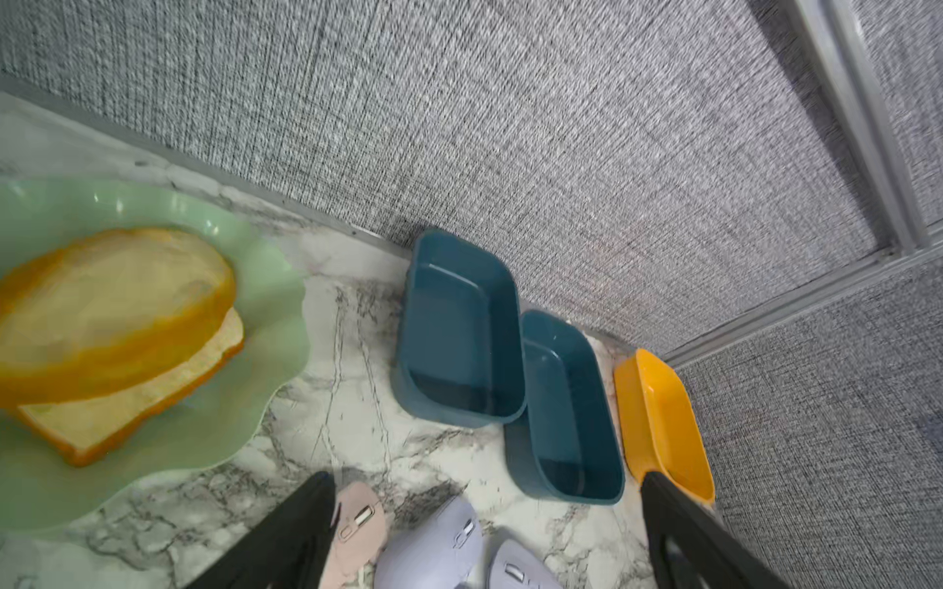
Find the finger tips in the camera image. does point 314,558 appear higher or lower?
lower
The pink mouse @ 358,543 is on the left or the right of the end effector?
left
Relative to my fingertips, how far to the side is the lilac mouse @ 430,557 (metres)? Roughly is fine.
0.04 metres left
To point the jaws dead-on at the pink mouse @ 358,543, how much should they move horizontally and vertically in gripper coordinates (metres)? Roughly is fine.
0.10 metres left / 0.19 metres down
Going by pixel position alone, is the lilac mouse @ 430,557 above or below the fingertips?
below
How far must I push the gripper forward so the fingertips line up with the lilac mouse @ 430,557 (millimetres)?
around 96 millimetres
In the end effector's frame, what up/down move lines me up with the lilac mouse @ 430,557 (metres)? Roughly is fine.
0.22 metres down
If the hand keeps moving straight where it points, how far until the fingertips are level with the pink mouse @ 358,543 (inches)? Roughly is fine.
around 3 inches
